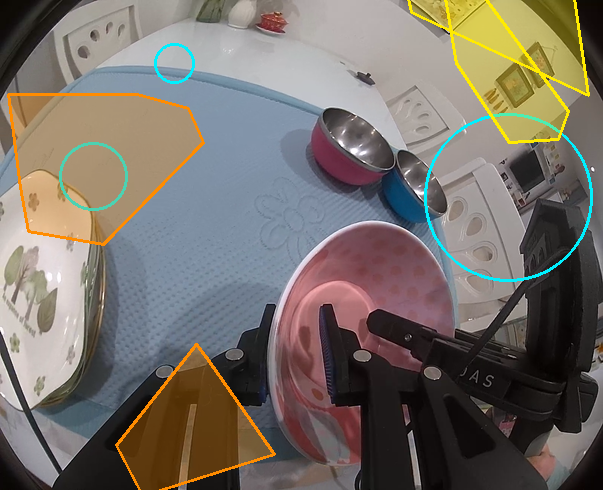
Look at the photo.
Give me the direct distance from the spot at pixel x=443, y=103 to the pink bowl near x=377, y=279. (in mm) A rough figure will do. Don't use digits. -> seven hundred thirty-three millimetres
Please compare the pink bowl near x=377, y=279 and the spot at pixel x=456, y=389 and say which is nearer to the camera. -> the spot at pixel x=456, y=389
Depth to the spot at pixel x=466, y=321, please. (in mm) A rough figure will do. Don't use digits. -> three hundred sixty-eight millimetres
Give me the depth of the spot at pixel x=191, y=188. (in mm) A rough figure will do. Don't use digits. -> two hundred six millimetres
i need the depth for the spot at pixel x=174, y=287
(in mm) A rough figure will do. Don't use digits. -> one hundred sixty-seven millimetres
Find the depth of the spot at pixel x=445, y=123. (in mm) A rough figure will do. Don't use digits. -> five hundred fourteen millimetres
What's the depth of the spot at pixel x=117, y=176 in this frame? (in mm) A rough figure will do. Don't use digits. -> one hundred seventy-two millimetres
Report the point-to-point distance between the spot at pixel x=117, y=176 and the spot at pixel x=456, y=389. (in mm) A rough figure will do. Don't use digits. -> two hundred ninety-one millimetres
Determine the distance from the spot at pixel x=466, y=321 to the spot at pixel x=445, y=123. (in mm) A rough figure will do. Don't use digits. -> five hundred fifty-six millimetres
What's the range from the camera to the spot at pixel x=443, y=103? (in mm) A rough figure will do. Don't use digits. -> five hundred twenty-two millimetres
